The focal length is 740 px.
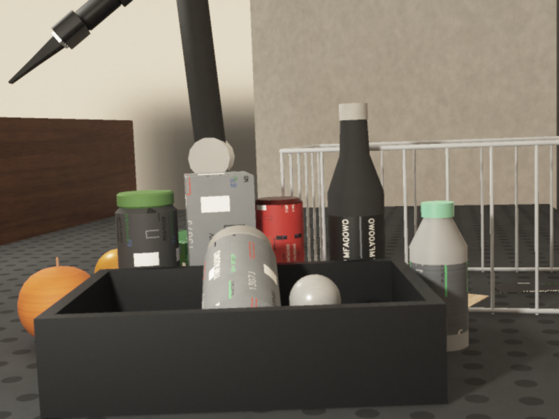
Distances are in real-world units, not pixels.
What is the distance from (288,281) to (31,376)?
0.823 ft

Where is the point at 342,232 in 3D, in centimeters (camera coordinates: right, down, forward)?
(6.5, 2.4, 76.5)

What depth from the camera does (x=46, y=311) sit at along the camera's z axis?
56.1 centimetres

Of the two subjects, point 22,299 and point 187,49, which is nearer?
point 22,299

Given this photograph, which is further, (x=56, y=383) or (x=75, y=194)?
(x=75, y=194)

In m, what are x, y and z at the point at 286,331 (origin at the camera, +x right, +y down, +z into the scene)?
(0.005, 0.089, 0.538)

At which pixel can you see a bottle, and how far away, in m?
(444, 266), 0.666 m

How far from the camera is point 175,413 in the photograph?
1.787ft

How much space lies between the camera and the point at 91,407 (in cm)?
54.4

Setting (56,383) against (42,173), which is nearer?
(56,383)

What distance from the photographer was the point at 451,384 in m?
0.587

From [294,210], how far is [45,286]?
0.855ft

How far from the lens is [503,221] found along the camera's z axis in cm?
157.6

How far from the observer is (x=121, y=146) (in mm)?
2058

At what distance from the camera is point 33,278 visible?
736 millimetres

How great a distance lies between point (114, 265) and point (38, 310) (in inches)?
7.71

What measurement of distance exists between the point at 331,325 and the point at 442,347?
8.3cm

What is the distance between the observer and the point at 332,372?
54.1cm
